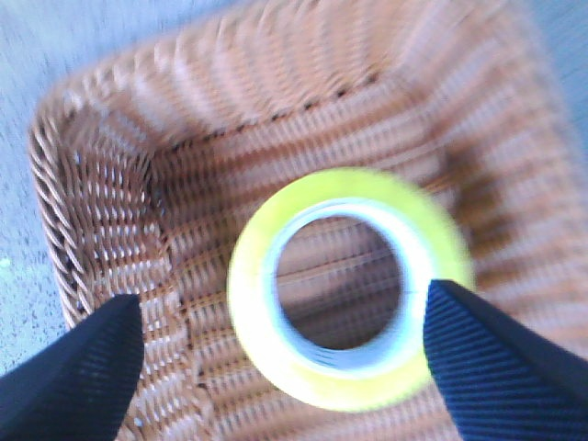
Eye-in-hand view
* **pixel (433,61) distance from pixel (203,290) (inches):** 7.3
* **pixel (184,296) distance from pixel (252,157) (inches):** 3.7
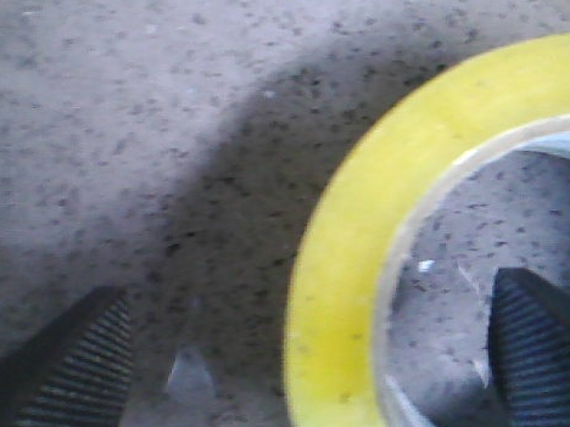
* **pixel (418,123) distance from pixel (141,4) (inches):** 3.7
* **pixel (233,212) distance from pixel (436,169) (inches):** 2.7
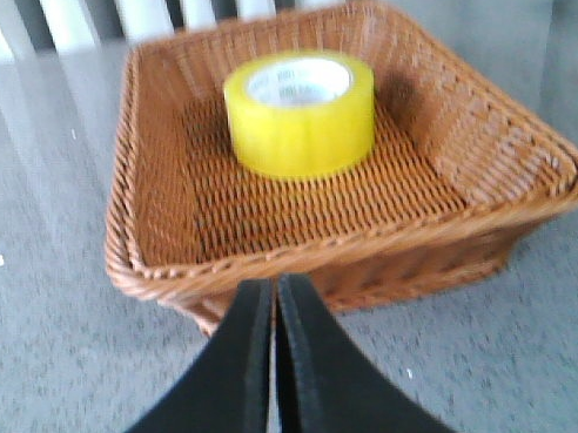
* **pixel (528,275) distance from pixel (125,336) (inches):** 8.7
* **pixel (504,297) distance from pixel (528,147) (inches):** 3.2
